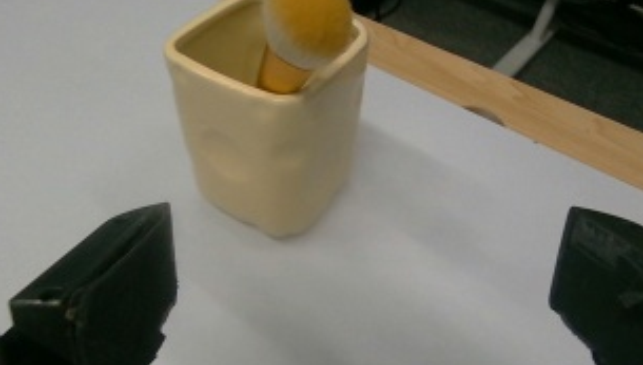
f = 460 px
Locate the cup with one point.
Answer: <266, 127>
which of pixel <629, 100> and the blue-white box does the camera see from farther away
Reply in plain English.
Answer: I can't tell, because I don't see any blue-white box.
